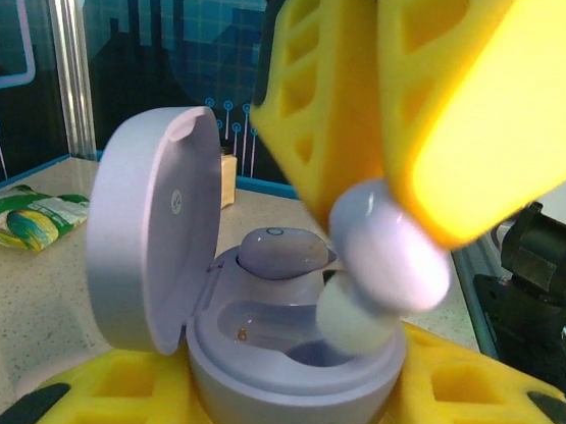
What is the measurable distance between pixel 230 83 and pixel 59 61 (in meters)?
0.324

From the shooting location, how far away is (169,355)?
0.206 feet

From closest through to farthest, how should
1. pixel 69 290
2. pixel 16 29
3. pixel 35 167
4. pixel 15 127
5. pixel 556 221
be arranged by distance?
pixel 556 221 → pixel 69 290 → pixel 16 29 → pixel 15 127 → pixel 35 167

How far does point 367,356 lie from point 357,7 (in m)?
0.065

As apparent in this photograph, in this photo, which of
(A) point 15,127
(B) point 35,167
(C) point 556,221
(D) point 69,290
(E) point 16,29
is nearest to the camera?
(C) point 556,221

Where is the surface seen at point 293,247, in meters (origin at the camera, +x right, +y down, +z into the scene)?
(0.002, 0.007, 0.084)

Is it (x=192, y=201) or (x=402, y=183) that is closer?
(x=402, y=183)

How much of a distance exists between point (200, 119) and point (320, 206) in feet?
0.110

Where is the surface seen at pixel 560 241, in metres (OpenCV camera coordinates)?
(0.252, 0.026, 0.354)

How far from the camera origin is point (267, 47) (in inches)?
3.59

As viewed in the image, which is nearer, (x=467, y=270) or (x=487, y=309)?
(x=487, y=309)

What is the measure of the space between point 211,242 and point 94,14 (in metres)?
0.789

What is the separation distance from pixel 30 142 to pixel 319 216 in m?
0.812

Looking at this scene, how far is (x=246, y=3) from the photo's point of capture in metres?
0.649

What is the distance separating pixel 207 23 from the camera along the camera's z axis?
0.677 meters

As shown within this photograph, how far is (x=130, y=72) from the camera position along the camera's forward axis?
0.749 meters

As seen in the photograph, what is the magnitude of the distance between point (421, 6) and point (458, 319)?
18.30 inches

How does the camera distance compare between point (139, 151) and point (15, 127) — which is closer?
point (139, 151)

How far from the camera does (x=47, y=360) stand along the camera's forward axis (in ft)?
1.170

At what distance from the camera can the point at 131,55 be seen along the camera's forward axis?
0.734 metres

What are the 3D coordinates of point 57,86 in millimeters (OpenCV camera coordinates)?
(-428, -239, 749)

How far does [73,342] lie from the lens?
37.6cm

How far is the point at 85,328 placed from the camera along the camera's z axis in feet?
1.288
